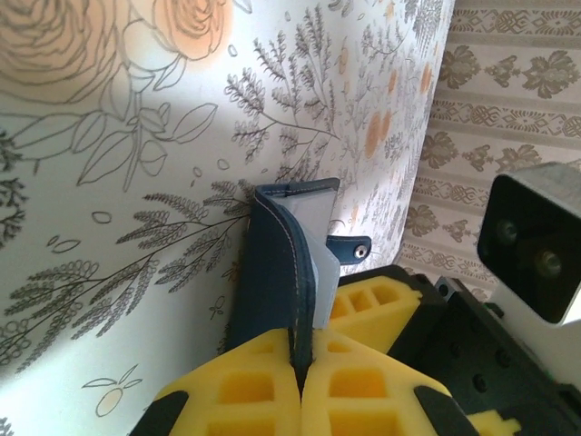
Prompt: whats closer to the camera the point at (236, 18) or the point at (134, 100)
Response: The point at (134, 100)

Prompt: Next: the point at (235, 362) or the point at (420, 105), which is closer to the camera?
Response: The point at (235, 362)

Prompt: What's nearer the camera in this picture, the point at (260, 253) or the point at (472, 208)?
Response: The point at (260, 253)

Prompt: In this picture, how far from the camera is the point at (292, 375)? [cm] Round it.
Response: 7 centimetres

